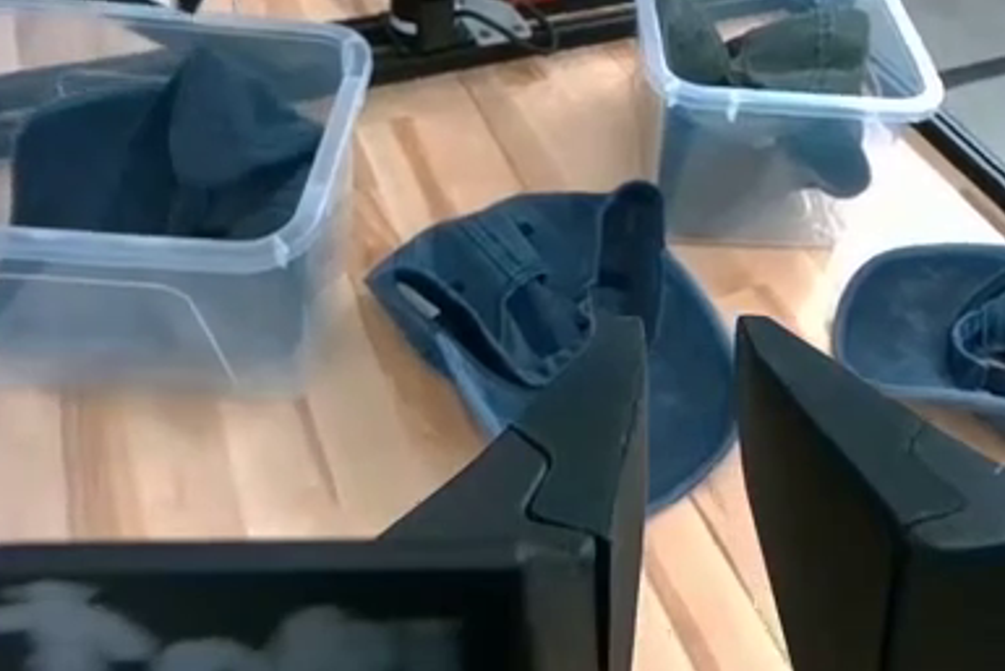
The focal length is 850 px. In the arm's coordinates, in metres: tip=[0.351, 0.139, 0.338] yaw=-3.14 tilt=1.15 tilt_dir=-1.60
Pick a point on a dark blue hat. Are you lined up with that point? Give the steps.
Dark blue hat: pixel (552, 317)
Spot straight below the gripper: below the image
Error right in the image ≈ -0.037 m
Error up in the image ≈ 0.274 m
Image right, in the arm's axes = (cos(yaw), sin(yaw)) = (cos(-3.14), sin(-3.14)) = (-1.000, -0.002)
Image up, in the arm's axes = (-sin(yaw), cos(yaw)) = (0.002, -1.000)
Move = error right * image right + error up * image up = -0.037 * (-1.000, -0.002) + 0.274 * (0.002, -1.000) = (0.038, -0.274) m
New position = tip + move = (0.351, 0.139) + (0.038, -0.274) = (0.389, -0.135) m
Length of the move = sqrt(0.038^2 + (-0.274)^2) = 0.277 m
Lined up (within 0.02 m)? 0.277 >= 0.02, so no
